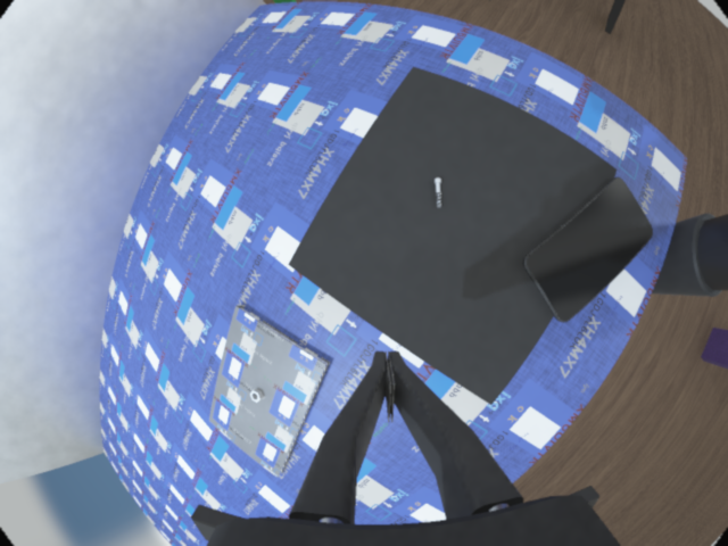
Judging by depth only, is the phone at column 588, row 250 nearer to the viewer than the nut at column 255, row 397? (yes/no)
Yes
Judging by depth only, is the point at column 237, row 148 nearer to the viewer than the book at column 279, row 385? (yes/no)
No
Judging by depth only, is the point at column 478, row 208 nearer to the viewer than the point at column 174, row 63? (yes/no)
Yes
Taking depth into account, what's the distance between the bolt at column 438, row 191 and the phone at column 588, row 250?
14.7cm
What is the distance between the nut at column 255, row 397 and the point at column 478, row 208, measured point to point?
30.5cm
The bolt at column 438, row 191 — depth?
23.1cm
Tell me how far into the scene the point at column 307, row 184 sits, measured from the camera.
27.9cm
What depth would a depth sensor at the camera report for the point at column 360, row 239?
25.8cm
